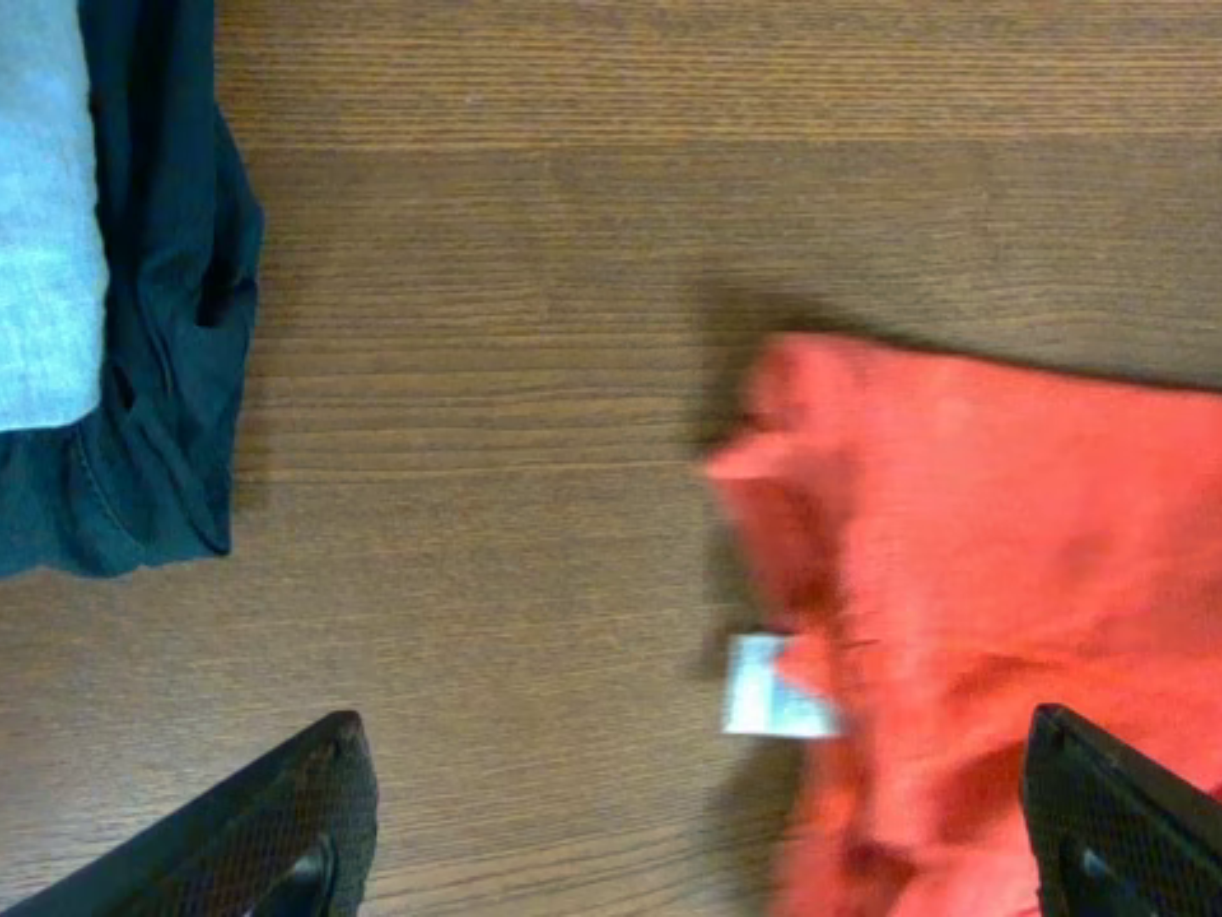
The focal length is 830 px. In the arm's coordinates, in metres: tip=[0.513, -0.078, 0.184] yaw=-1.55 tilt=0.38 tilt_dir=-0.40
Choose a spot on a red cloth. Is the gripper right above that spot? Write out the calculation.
Red cloth: at (1202, 564)
Where the gripper would land: (611, 497)
Error right in the picture ≈ 0.233 m
Error up in the picture ≈ -0.031 m
Picture right, in the arm's axes = (cos(yaw), sin(yaw)) = (cos(-1.55), sin(-1.55)) = (0.021, -1.000)
Picture up, in the arm's axes = (-sin(yaw), cos(yaw)) = (1.000, 0.021)
Move = error right · picture right + error up · picture up = 0.233 · (0.021, -1.000) + (-0.031) · (1.000, 0.021) = (-0.026, -0.234) m
Goal = tip + move = (0.513, -0.078) + (-0.026, -0.234) = (0.487, -0.312) m
Length of the move = √((-0.026)² + (-0.234)²) = 0.235 m
Lined up (within 0.02 m)? 0.235 ≥ 0.02, so no
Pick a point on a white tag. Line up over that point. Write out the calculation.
White tag: at (772, 709)
Where the gripper would land: (611, 497)
Error right in the picture ≈ 0.058 m
Error up in the picture ≈ -0.080 m
Picture right, in the arm's axes = (cos(yaw), sin(yaw)) = (cos(-1.55), sin(-1.55)) = (0.021, -1.000)
Picture up, in the arm's axes = (-sin(yaw), cos(yaw)) = (1.000, 0.021)
Move = error right · picture right + error up · picture up = 0.058 · (0.021, -1.000) + (-0.080) · (1.000, 0.021) = (-0.079, -0.060) m
Goal = tip + move = (0.513, -0.078) + (-0.079, -0.060) = (0.434, -0.138) m
Length of the move = √((-0.079)² + (-0.060)²) = 0.099 m
Lined up before moving (within 0.02 m)? 0.099 ≥ 0.02, so no
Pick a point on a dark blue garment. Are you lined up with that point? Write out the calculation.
Dark blue garment: at (87, 497)
Where the gripper would land: (611, 497)
Error right in the picture ≈ -0.148 m
Error up in the picture ≈ 0.007 m
Picture right, in the arm's axes = (cos(yaw), sin(yaw)) = (cos(-1.55), sin(-1.55)) = (0.021, -1.000)
Picture up, in the arm's axes = (-sin(yaw), cos(yaw)) = (1.000, 0.021)
Move = error right · picture right + error up · picture up = -0.148 · (0.021, -1.000) + 0.007 · (1.000, 0.021) = (0.004, 0.148) m
Goal = tip + move = (0.513, -0.078) + (0.004, 0.148) = (0.517, 0.070) m
Length of the move = √(0.004² + 0.148²) = 0.148 m
Lined up (within 0.02 m)? 0.148 ≥ 0.02, so no
